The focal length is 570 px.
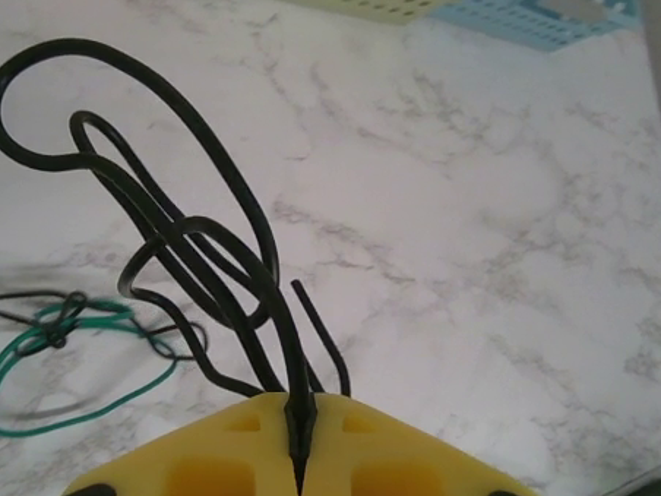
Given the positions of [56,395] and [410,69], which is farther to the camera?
[410,69]

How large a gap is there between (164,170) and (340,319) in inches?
5.76

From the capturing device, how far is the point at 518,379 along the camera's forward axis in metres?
0.471

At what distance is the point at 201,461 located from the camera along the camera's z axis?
0.231 feet

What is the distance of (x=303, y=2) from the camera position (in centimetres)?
38.9

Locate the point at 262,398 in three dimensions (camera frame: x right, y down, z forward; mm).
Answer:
(-11, 23, 87)

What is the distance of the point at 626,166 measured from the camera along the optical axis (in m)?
0.634

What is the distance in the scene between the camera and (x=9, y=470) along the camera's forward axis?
0.823ft

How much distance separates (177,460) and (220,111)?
30.2cm

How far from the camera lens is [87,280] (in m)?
0.285

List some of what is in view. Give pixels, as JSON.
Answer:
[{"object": "thin dark wire", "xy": [50, 309]}]

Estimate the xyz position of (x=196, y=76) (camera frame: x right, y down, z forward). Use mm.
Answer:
(-81, -103, 341)

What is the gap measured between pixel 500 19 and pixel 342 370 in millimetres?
322

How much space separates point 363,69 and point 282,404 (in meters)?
0.374

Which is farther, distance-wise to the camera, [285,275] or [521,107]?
[521,107]

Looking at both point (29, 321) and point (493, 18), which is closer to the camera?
point (29, 321)

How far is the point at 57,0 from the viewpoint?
0.298 metres

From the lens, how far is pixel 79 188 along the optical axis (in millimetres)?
289
